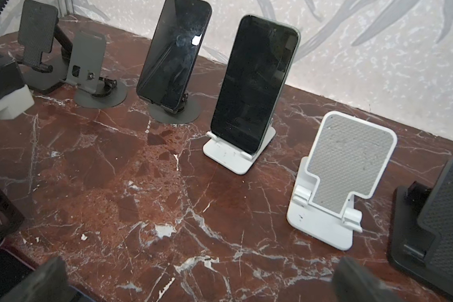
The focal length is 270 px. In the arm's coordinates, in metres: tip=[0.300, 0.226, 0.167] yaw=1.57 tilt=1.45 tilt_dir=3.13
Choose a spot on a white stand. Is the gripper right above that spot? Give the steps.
White stand: at (235, 158)
Where the gripper would land: below the picture
Gap right in the picture: about 0.054 m
Gap up in the picture: about 0.211 m
Picture right, in the arm's axes = (cos(yaw), sin(yaw)) = (cos(1.57), sin(1.57)) = (0.001, 1.000)
Picture up, in the arm's axes = (-sin(yaw), cos(yaw)) = (-1.000, 0.001)
Move = gap right * picture right + gap up * picture up = 0.054 * (0.001, 1.000) + 0.211 * (-1.000, 0.001) = (-0.211, 0.054) m
Goal = tip + move = (0.300, 0.226) + (-0.211, 0.054) = (0.089, 0.280) m
Length of the move = sqrt((-0.211)^2 + 0.054^2) = 0.218 m
Lined up (within 0.02 m)? 0.218 >= 0.02, so no
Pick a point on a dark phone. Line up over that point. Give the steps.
Dark phone: at (266, 40)
Where the gripper would land: below the picture
Gap right in the picture: about 0.074 m
Gap up in the picture: about 0.241 m
Picture right, in the arm's axes = (cos(yaw), sin(yaw)) = (cos(1.57), sin(1.57)) = (0.001, 1.000)
Picture up, in the arm's axes = (-sin(yaw), cos(yaw)) = (-1.000, 0.001)
Move = gap right * picture right + gap up * picture up = 0.074 * (0.001, 1.000) + 0.241 * (-1.000, 0.001) = (-0.241, 0.074) m
Goal = tip + move = (0.300, 0.226) + (-0.241, 0.074) = (0.059, 0.300) m
Length of the move = sqrt((-0.241)^2 + 0.074^2) = 0.252 m
Lined up already (within 0.02 m)? 0.252 >= 0.02, so no
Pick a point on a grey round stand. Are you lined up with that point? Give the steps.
Grey round stand: at (189, 114)
Where the gripper would land: below the picture
Gap right in the picture: about -0.008 m
Gap up in the picture: about 0.307 m
Picture right, in the arm's axes = (cos(yaw), sin(yaw)) = (cos(1.57), sin(1.57)) = (0.001, 1.000)
Picture up, in the arm's axes = (-sin(yaw), cos(yaw)) = (-1.000, 0.001)
Move = gap right * picture right + gap up * picture up = -0.008 * (0.001, 1.000) + 0.307 * (-1.000, 0.001) = (-0.307, -0.008) m
Goal = tip + move = (0.300, 0.226) + (-0.307, -0.008) = (-0.007, 0.218) m
Length of the move = sqrt((-0.307)^2 + (-0.008)^2) = 0.307 m
Lined up (within 0.02 m)? 0.307 >= 0.02, so no
